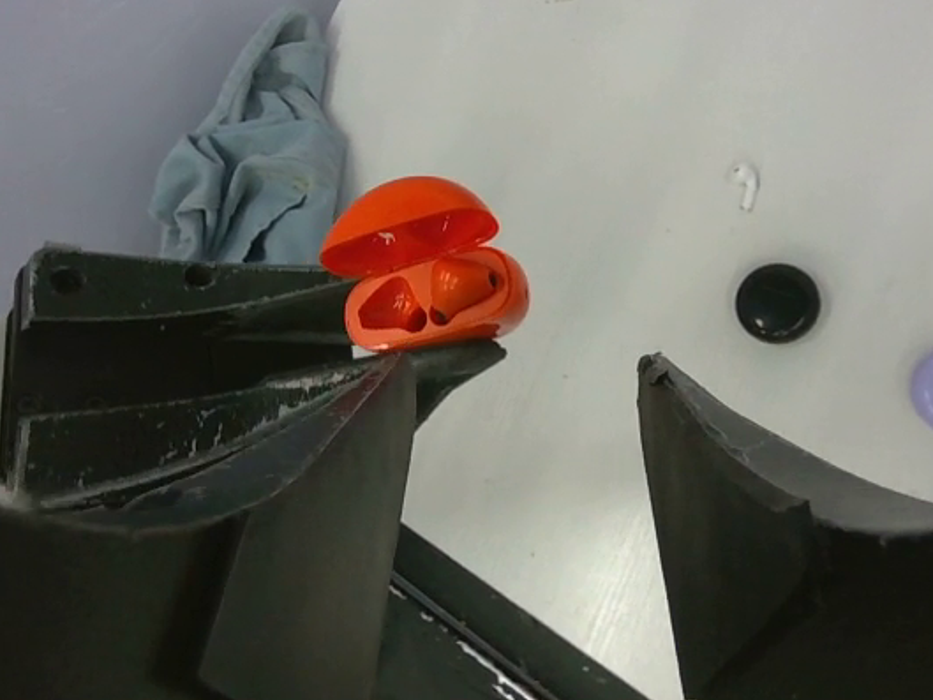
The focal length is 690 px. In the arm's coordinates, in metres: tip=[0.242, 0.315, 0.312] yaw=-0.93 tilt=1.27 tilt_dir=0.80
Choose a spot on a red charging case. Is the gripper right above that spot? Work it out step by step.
Red charging case: pixel (434, 288)
Spot straight below the gripper: (761, 472)
Gap right in the image ≈ -0.028 m
Gap up in the image ≈ 0.025 m
Image right, in the arm's axes = (cos(yaw), sin(yaw)) = (cos(-0.93), sin(-0.93)) = (0.598, -0.802)
Image up, in the arm's axes = (-sin(yaw), cos(yaw)) = (0.802, 0.598)
Move = gap right × image right + gap up × image up = -0.028 × (0.598, -0.802) + 0.025 × (0.802, 0.598) = (0.003, 0.037) m
Target = tip + move = (0.242, 0.315) + (0.003, 0.037) = (0.245, 0.352) m
Length of the move = √(0.003² + 0.037²) = 0.037 m
Lined up (within 0.02 m)? 0.037 ≥ 0.02, so no
